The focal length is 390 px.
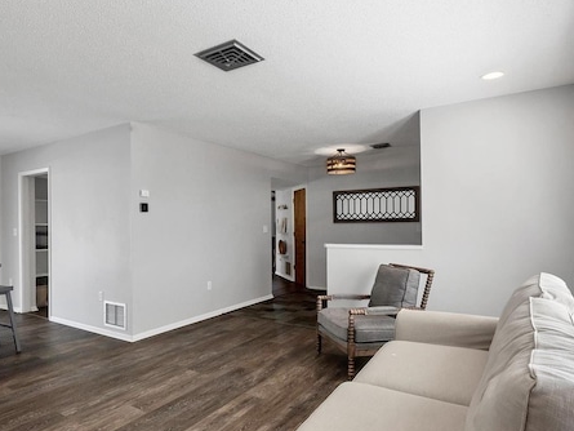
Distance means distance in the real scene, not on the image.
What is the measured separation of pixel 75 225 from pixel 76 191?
1.42ft

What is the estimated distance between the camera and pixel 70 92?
323 cm

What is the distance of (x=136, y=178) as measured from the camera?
427cm

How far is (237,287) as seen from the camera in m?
5.96

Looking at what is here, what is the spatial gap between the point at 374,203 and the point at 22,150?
230 inches

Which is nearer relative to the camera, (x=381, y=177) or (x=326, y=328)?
(x=326, y=328)

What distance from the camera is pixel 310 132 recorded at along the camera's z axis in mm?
5031

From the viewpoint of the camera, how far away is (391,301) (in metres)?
3.67

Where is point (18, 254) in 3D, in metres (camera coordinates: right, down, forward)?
(-4.09, 0.60, 5.51)

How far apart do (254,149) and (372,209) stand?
8.35 ft

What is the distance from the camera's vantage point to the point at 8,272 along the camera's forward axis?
568cm

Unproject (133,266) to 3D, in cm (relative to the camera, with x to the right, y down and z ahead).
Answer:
(-173, 57, 421)

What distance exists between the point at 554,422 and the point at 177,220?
176 inches

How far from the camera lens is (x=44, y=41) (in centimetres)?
235

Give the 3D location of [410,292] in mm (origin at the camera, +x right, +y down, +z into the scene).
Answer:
(1098, 695, 3638)

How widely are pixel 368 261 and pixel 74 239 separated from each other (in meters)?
3.66

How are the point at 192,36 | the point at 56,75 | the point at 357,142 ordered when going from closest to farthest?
the point at 192,36 < the point at 56,75 < the point at 357,142

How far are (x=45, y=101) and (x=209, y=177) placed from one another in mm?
2348

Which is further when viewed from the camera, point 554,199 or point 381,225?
point 381,225

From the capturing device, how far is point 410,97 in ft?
12.4

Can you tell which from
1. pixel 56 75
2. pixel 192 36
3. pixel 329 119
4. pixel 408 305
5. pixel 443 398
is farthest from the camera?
pixel 329 119

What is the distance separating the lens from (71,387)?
288 cm

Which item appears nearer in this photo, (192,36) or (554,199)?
(192,36)
